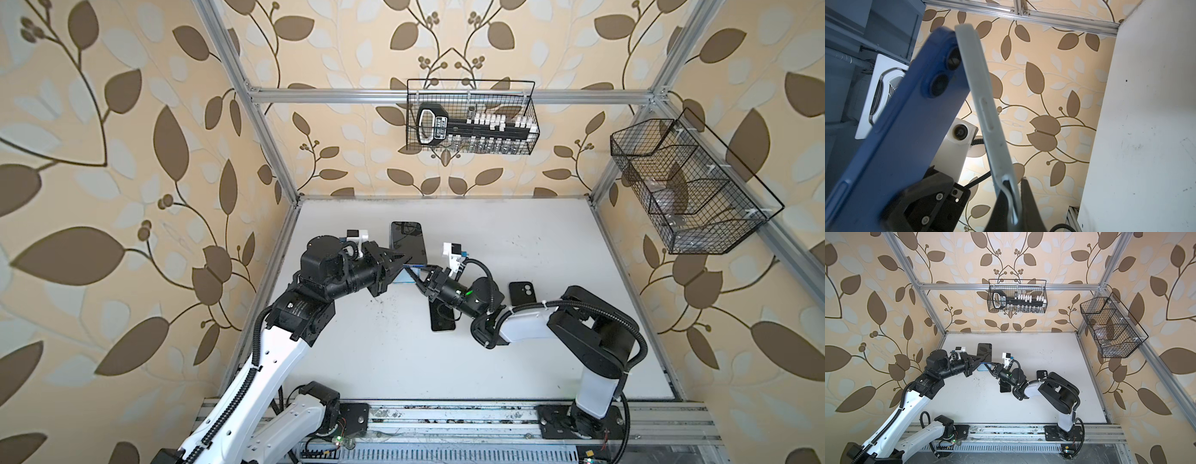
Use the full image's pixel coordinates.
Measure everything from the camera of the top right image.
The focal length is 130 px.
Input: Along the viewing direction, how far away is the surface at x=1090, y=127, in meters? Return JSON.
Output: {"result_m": 0.564}
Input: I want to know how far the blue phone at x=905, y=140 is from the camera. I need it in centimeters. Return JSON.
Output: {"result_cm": 7.9}
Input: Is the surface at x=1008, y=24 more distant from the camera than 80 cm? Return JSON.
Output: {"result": false}
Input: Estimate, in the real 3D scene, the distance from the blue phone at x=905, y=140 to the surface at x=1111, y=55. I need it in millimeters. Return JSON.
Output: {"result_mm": 740}
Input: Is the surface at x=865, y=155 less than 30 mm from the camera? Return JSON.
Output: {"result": false}
